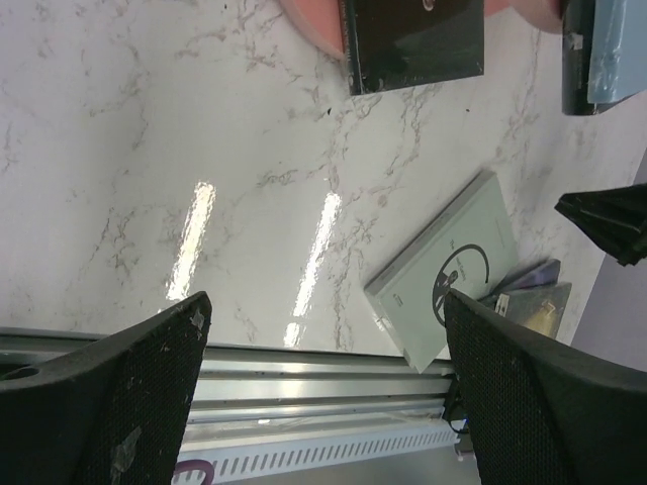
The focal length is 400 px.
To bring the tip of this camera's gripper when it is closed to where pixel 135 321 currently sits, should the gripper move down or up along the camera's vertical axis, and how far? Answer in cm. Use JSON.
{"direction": "down", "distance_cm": 4.1}

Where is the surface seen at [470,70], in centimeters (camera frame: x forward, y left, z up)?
(36.6, -13.2, 16.2)

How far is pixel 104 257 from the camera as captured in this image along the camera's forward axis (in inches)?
11.00

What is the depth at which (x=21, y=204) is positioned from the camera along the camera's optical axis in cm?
24.6

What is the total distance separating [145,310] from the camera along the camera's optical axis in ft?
0.999

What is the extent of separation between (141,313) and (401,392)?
1.117ft

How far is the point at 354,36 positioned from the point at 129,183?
0.645ft

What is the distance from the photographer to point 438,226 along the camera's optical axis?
447 mm

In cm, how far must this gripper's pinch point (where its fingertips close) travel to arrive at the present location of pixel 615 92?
14.8

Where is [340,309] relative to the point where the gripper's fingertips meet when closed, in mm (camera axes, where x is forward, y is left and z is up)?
(265, -13, -50)

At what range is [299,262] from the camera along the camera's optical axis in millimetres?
372

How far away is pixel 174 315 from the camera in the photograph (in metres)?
0.112

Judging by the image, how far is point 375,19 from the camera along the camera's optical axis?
0.982 ft

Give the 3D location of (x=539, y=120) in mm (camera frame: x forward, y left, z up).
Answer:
(528, -283, 166)

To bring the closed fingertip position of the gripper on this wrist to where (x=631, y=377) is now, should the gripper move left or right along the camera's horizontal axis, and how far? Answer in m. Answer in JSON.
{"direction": "right", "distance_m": 0.053}

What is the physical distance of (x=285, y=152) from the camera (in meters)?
0.336

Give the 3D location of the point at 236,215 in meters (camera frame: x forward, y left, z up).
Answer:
(0.326, 0.077, 0.023)

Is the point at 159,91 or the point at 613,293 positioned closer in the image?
the point at 159,91

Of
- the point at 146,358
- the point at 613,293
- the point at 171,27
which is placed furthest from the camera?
the point at 613,293

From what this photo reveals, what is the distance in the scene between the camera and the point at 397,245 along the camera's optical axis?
438 millimetres

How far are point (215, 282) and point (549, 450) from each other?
29.1 cm

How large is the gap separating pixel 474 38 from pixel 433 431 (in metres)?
0.502

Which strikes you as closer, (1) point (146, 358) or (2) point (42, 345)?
(1) point (146, 358)

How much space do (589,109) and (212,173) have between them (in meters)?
0.246

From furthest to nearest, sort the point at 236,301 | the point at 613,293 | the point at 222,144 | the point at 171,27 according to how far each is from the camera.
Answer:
the point at 613,293
the point at 236,301
the point at 222,144
the point at 171,27

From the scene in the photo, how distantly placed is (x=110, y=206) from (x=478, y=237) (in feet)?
1.297
